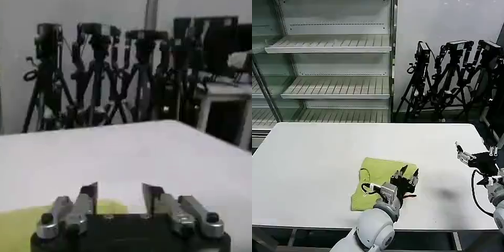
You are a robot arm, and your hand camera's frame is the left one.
Input: Tell me the distance from the viewpoint to the spot at pixel x=125, y=91. I need it in cm. Number only.
Output: 152.6
Input: Depth comparison between the spot at pixel x=93, y=153 and the spot at pixel x=250, y=123: which is farther?
Output: spot at pixel x=250, y=123
Input: What is the depth value of the spot at pixel x=92, y=32 (cm)? Number only.
Output: 117.6
Input: The spot at pixel x=150, y=183 is how far from the camera (cm)? Number only.
Output: 40.7
Input: Is the spot at pixel x=27, y=75 farther from the camera than the spot at pixel x=108, y=212, or is it the other way around?
Output: spot at pixel x=27, y=75
Input: Length of the straight line joining the spot at pixel x=93, y=153 and the spot at pixel x=92, y=32 (cm)? Number only.
Output: 85.0
